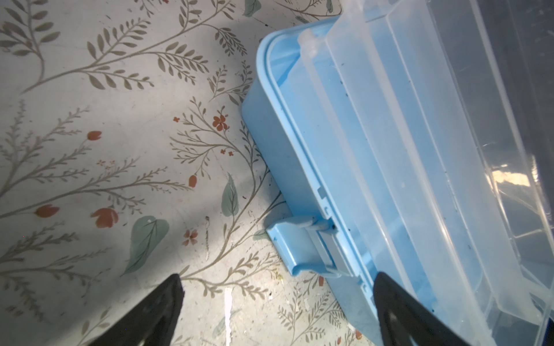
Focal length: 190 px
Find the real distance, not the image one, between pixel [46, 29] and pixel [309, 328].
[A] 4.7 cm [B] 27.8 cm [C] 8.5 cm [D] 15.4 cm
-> [B] 27.8 cm
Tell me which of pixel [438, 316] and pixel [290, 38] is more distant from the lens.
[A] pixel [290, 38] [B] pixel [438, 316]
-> [B] pixel [438, 316]
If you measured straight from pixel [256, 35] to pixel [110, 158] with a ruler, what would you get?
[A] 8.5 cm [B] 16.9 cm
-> [B] 16.9 cm
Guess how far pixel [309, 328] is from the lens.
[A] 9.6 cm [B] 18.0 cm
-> [B] 18.0 cm
